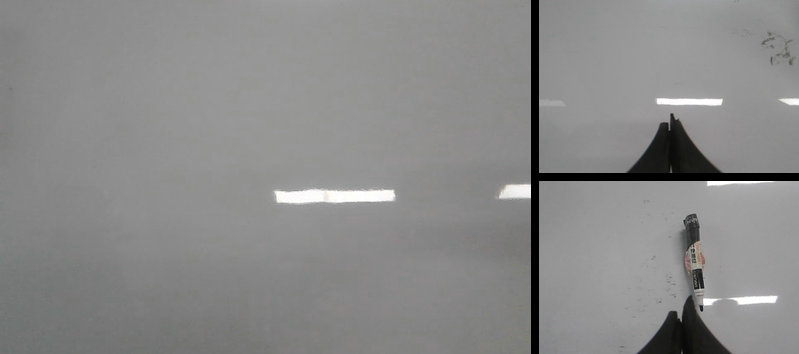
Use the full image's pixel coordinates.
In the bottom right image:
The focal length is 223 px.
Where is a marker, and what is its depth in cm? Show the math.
Location: (693, 263)
Edge pixels: (693, 214), (696, 295)
Apparent span = sqrt((696 - 693)^2 + (295 - 214)^2) = 81 px
Actual span: about 11.6 cm
Distance = focal length * actual span / apparent span = 223 * 11.6 / 81 = 31.9 cm
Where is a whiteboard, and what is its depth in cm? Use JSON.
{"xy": [597, 244], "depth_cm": 34.3}
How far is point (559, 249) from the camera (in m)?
0.34
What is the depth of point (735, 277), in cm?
33.4
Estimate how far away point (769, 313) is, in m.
0.33
